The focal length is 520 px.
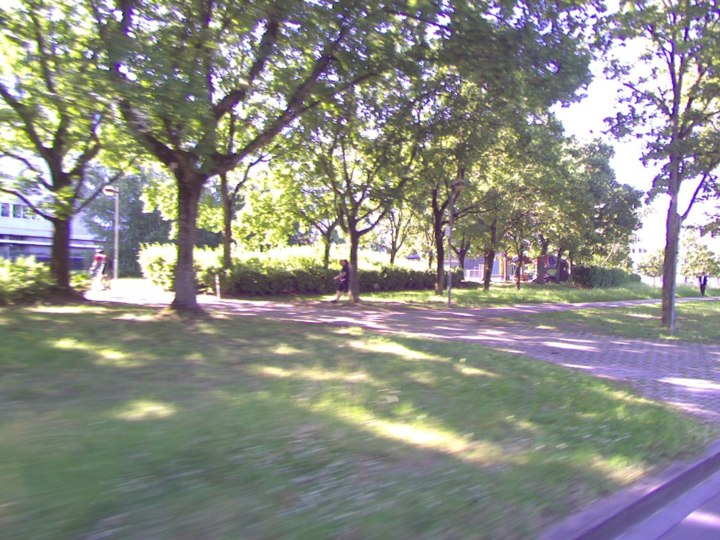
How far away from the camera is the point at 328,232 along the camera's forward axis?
28.2 metres

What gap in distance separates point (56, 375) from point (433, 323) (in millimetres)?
8984

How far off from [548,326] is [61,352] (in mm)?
10557

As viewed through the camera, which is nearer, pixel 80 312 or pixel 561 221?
pixel 80 312

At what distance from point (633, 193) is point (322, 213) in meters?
23.4

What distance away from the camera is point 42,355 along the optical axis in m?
7.15

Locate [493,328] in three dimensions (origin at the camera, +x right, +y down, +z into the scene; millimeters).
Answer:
(3245, 1360, 12429)

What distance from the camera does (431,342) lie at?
9.04m

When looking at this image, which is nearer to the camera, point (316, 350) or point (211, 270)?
point (316, 350)

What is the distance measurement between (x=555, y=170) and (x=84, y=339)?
18.6m

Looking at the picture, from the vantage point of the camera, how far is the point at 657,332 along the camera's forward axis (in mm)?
11913

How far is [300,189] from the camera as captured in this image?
28.6m

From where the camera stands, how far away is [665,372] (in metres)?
7.94

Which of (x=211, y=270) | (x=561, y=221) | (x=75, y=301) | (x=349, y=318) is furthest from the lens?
(x=561, y=221)

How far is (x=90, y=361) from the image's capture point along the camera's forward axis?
687 centimetres

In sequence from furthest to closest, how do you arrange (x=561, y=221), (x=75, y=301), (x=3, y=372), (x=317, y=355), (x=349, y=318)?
(x=561, y=221) → (x=75, y=301) → (x=349, y=318) → (x=317, y=355) → (x=3, y=372)

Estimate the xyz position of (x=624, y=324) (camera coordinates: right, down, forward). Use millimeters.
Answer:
(7107, 1392, 13512)

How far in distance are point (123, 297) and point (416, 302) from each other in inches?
422

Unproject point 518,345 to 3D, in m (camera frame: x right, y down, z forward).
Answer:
(3.19, 1.45, 10.24)

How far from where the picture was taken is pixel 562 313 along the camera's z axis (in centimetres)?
1624

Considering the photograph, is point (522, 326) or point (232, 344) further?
point (522, 326)

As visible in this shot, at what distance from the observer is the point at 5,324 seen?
1044cm

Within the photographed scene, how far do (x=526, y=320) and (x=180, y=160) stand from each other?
380 inches
